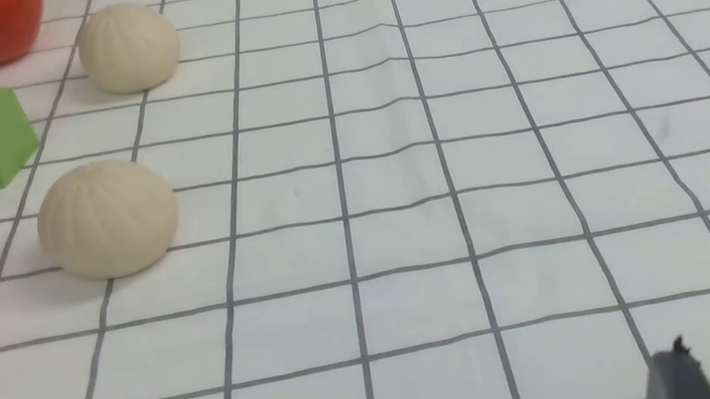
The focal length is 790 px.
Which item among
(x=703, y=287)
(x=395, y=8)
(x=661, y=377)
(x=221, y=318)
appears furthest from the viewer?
(x=395, y=8)

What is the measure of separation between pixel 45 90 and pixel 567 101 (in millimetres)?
286

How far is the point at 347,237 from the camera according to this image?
0.334 meters

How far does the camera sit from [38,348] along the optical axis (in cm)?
31.5

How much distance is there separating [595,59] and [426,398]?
8.74 inches

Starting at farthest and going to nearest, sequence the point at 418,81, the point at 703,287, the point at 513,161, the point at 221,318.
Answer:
the point at 418,81 > the point at 513,161 > the point at 221,318 > the point at 703,287

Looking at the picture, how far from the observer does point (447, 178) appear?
352mm

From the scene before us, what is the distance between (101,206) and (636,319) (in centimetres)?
20.6

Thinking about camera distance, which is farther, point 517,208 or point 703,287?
point 517,208

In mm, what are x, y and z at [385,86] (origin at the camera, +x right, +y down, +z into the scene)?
(16, -59, 418)

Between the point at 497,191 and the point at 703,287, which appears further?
the point at 497,191

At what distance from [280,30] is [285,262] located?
0.198m

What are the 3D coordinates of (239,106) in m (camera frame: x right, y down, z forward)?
(-0.059, -0.048, 0.425)

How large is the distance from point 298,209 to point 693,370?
26.4cm

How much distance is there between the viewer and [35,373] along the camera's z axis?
30.6 centimetres

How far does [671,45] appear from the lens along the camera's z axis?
0.402 m

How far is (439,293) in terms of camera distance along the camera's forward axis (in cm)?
30.1

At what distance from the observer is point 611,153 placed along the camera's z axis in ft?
1.135

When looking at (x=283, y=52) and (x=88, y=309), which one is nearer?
(x=88, y=309)

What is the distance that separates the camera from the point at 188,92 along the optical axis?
0.443 metres

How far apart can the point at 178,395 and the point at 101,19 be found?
23.2 cm

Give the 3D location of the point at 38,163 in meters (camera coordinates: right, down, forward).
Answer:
(-0.153, -0.017, 0.410)

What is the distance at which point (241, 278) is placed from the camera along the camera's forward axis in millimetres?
326
